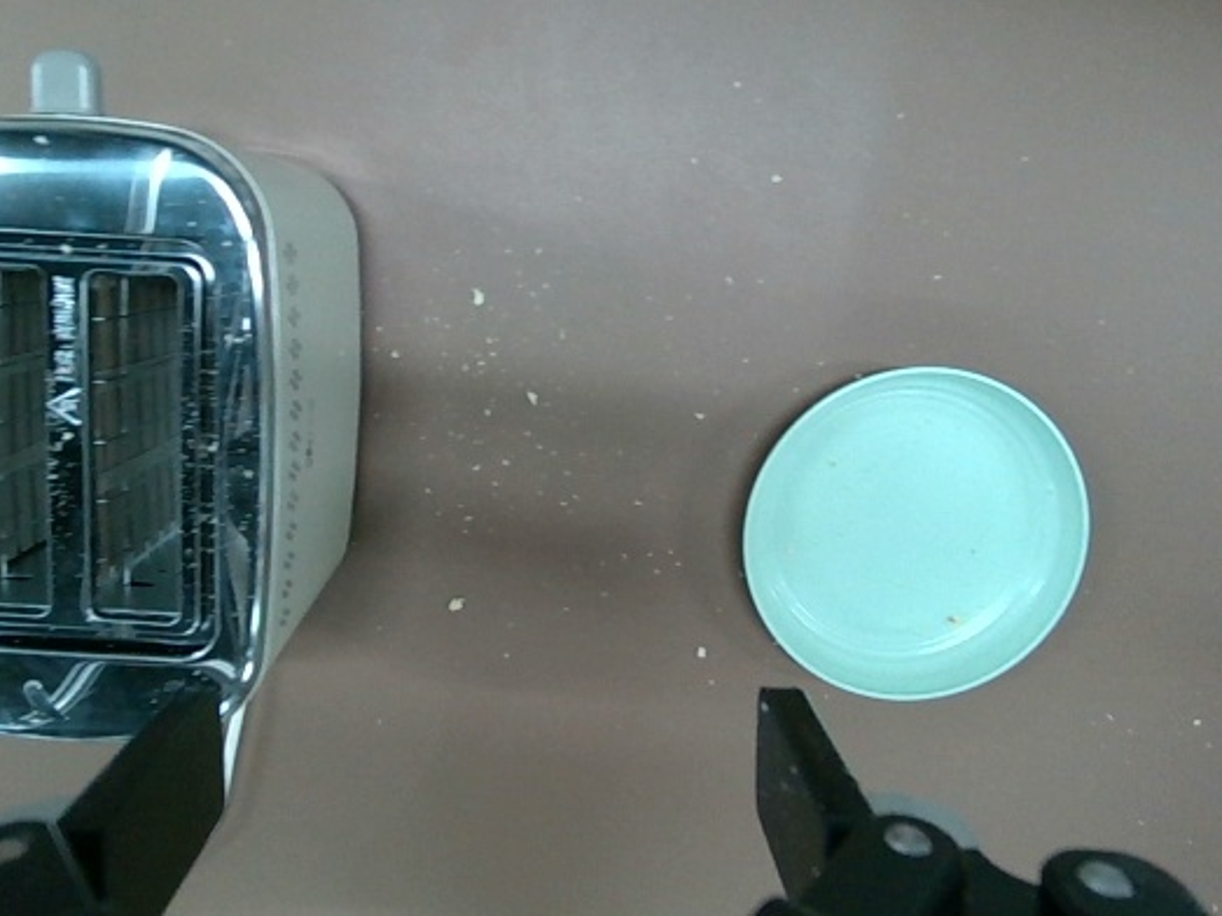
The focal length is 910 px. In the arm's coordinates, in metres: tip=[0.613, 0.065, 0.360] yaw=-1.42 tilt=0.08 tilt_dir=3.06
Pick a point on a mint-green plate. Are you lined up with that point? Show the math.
Mint-green plate: pixel (919, 508)
Where the gripper would land: (543, 370)
Offset right in the picture ~ 0.220 m
Offset up in the picture ~ -0.084 m
Picture right, in the arm's axes = (cos(yaw), sin(yaw)) = (cos(-1.42), sin(-1.42)) = (0.150, -0.989)
Picture up, in the arm's axes = (-sin(yaw), cos(yaw)) = (0.989, 0.150)
Move = offset right * picture right + offset up * picture up = 0.220 * (0.150, -0.989) + (-0.084) * (0.989, 0.150) = (-0.050, -0.230) m
Target = tip + move = (0.613, 0.065) + (-0.050, -0.230) = (0.563, -0.165) m
Length of the move = sqrt((-0.050)**2 + (-0.230)**2) = 0.235 m
Lined up (within 0.02 m)? 0.235 >= 0.02, so no
